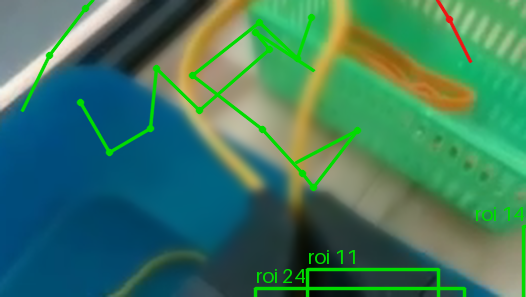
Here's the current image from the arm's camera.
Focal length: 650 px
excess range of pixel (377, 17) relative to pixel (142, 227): 79 mm
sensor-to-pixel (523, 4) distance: 300 mm
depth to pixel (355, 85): 248 mm
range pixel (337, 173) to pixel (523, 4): 117 mm
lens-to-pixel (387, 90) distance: 236 mm
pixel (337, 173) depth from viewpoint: 283 mm
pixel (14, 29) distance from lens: 1359 mm
